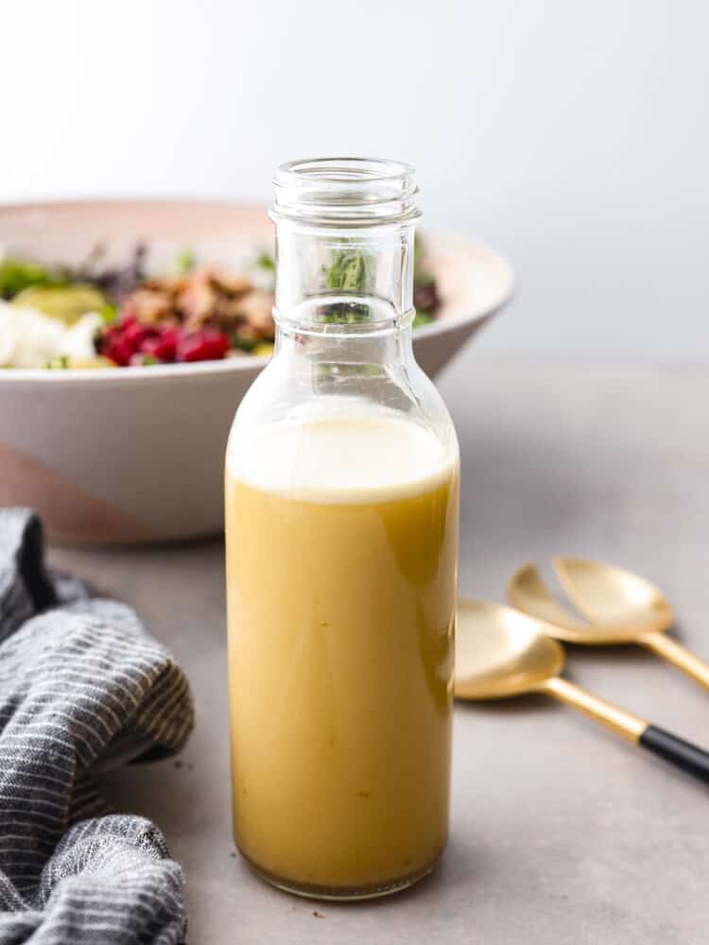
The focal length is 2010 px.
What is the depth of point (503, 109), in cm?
112.4
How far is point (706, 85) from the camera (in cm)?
111.5
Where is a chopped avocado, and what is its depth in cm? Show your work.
Pixel: (61, 300)
Edge pixels: (13, 299), (106, 302)
Span in pixels = sqrt((106 - 13)^2 + (302 - 299)^2) = 93 px
Actual span ≈ 4.2 cm
Distance from the camera = focal length * actual span / span in pixels = 2010 * 4.2 / 93 = 90.8 cm
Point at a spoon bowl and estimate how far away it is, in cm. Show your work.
Pixel: (501, 652)
Edge pixels: (458, 635), (558, 675)
Span in pixels = sqrt((558 - 458)^2 + (675 - 635)^2) = 108 px
Actual span ≈ 3.6 cm
Distance from the camera = focal length * actual span / span in pixels = 2010 * 3.6 / 108 = 67.0 cm
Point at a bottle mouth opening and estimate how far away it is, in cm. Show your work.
Pixel: (344, 192)
Edge pixels: (276, 192), (416, 192)
Span in pixels = 416 - 276 = 140 px
Actual span ≈ 3.6 cm
Distance from the camera = focal length * actual span / span in pixels = 2010 * 3.6 / 140 = 51.7 cm
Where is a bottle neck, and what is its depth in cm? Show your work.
Pixel: (344, 279)
Edge pixels: (276, 280), (412, 277)
Span in pixels = sqrt((412 - 276)^2 + (280 - 277)^2) = 136 px
Actual span ≈ 3.6 cm
Distance from the camera = focal length * actual span / span in pixels = 2010 * 3.6 / 136 = 53.2 cm
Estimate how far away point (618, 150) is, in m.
1.139
